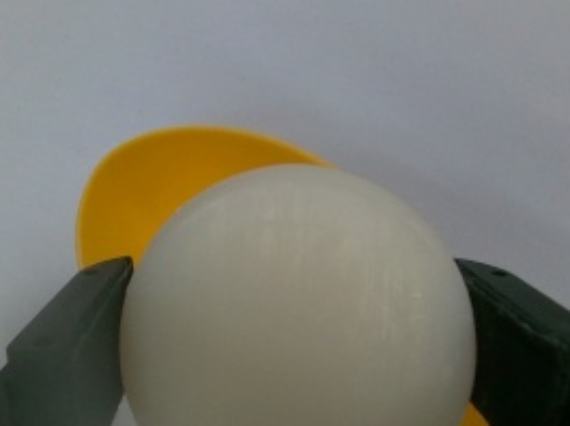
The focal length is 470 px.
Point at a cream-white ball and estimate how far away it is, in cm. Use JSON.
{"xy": [300, 341], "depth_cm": 7.3}
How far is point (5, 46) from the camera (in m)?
0.210
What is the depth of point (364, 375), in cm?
7.3
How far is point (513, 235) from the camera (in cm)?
16.8
